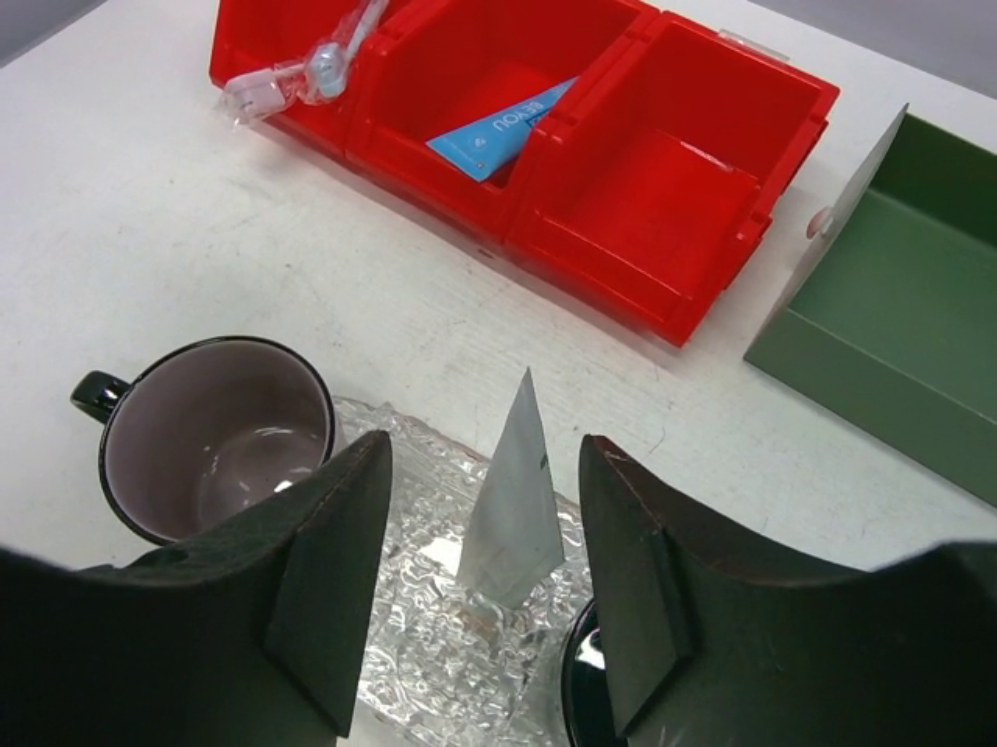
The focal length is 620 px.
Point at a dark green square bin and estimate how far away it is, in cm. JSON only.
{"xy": [884, 335], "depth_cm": 37.0}
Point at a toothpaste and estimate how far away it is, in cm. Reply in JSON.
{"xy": [486, 143], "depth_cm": 36.8}
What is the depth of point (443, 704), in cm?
27.3
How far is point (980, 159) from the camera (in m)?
0.371
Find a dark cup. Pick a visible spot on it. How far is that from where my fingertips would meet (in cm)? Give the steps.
Where the fingertips would meet: at (483, 448), depth: about 14.9 cm
Dark cup: at (226, 420), depth: about 29.6 cm
Ahead = object depth - fingertip depth = 29.6 - 14.9 = 14.7 cm
Right of the fingertips: about -12.7 cm
Down from the fingertips: about 0.5 cm
Straight-line distance = sqrt(ahead^2 + right^2 + down^2) = sqrt(14.7^2 + (-12.7)^2 + 0.5^2) = 19.4 cm
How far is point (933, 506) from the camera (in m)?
0.324
